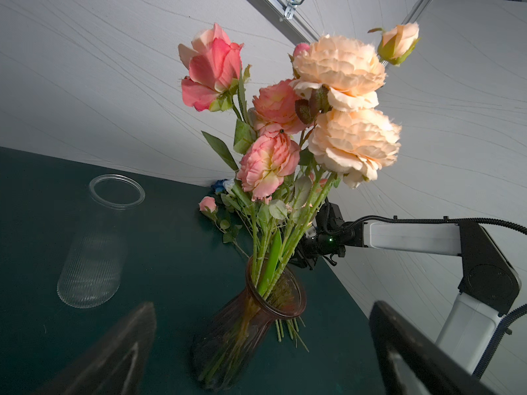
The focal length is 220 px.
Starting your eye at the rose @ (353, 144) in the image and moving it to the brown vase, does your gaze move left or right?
left
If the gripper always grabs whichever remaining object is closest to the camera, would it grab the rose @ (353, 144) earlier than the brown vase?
yes
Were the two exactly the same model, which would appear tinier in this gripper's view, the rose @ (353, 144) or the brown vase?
the brown vase
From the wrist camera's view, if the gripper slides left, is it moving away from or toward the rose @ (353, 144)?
away from
